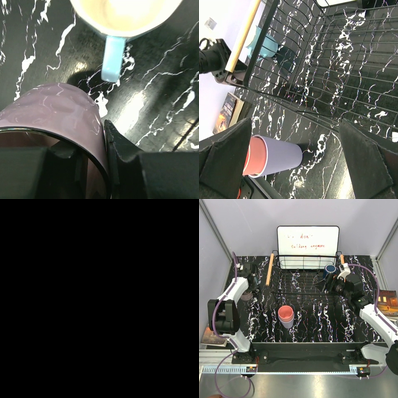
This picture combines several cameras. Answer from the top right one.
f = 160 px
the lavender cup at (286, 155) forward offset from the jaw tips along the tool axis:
62 mm
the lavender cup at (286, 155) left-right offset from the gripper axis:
Left: 20 mm
